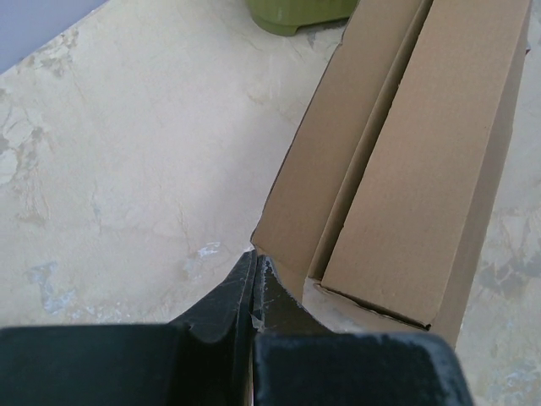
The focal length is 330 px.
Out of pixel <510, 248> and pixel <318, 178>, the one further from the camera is pixel <510, 248>.
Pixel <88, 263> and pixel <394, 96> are 32.9 centimeters apart.
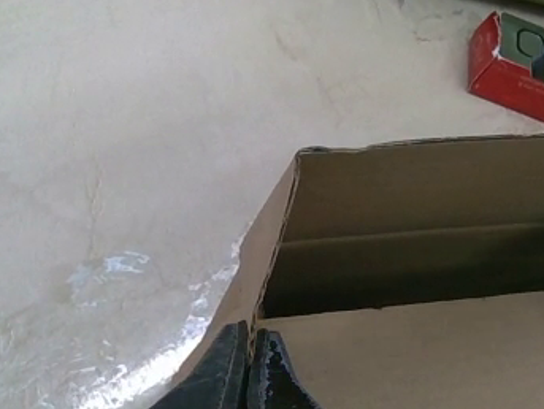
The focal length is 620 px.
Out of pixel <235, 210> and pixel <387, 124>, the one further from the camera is pixel <387, 124>.
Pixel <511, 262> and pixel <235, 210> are 21.5 centimeters apart.
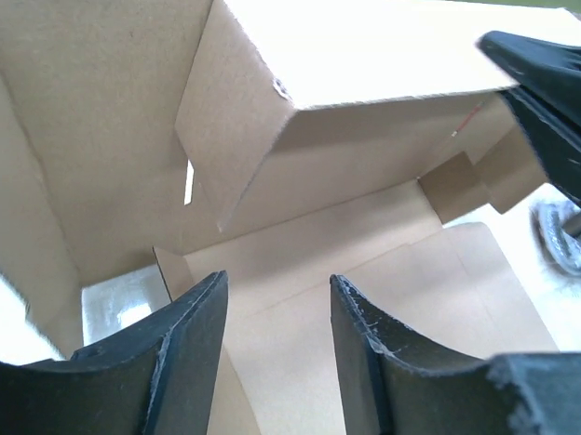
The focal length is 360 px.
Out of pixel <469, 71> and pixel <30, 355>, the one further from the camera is pixel <30, 355>.
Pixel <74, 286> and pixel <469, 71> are 22.4 centimeters apart.
